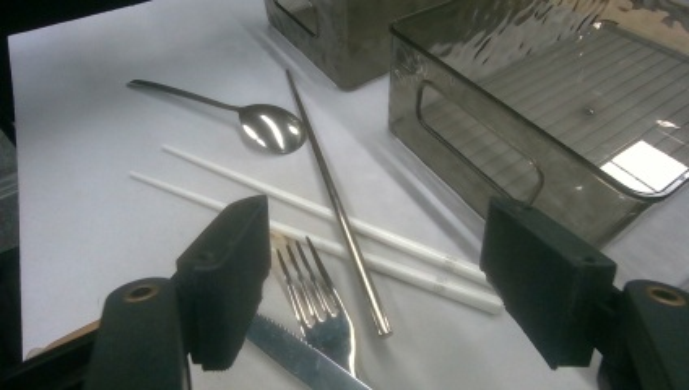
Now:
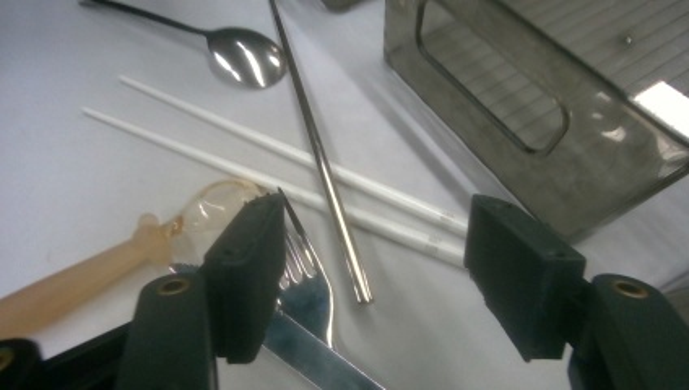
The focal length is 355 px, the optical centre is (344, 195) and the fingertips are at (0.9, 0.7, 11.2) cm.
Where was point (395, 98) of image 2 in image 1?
[400, 161]
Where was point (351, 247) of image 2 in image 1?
[369, 286]
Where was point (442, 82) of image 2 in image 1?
[439, 146]
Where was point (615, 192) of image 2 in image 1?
[588, 235]
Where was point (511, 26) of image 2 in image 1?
[489, 105]
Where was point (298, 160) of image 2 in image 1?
[319, 214]
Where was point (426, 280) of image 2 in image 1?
[438, 316]
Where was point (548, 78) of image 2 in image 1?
[523, 145]
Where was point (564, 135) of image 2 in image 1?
[541, 189]
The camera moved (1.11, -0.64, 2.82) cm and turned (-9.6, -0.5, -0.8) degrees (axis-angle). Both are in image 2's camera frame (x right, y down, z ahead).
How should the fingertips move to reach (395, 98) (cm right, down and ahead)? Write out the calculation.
Match in image 1: (400, 161)
Lens distortion: small
With the camera's turn undone = (400, 161) rotated by (9.6, 0.5, 0.8) degrees = (406, 100)
Disparity in x = 406 − 395 = 11 px
Pixels from centre = 406 − 344 = 62 px
Depth = (focal length × move right − pixels from centre × move ahead) / disparity = (355 × 1.11 − 62 × 2.82) / 11 = (394.05 − 174.84) / 11 = 219.21 / 11 = 19.9 cm
Right of the camera = (x − centre x) × depth / focal length = (395 − 344) × 19.9 / 355 = 2.9 cm
Down from the camera = (y − centre y) × depth / focal length = (98 − 195) × 19.9 / 355 = -5.4 cm
From the fingertips = (right, down, depth) − fingertips = (2.9, -5.4, 19.9) − (0.9, 0.7, 11.2) = (2.0, -6.1, 8.7) cm
Between the fingers? no
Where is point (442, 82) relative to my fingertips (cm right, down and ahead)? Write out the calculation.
Match in image 1: (439, 146)
Lens distortion: small
With the camera's turn undone = (439, 146) rotated by (9.6, 0.5, 0.8) degrees = (447, 85)
Disparity in x = 447 − 442 = 5 px, too small to triangulate
Depth ≈ 17.3 cm
Right of the camera = (x − centre x) × depth / focal length = (442 − 344) × 17.3 / 355 = 4.8 cm
Down from the camera = (y − centre y) × depth / focal length = (82 − 195) × 17.3 / 355 = -5.5 cm
From the fingertips = (right, down, depth) − fingertips = (4.8, -5.5, 17.3) − (0.9, 0.7, 11.2) = (3.9, -6.2, 6.1) cm
Between the fingers? no
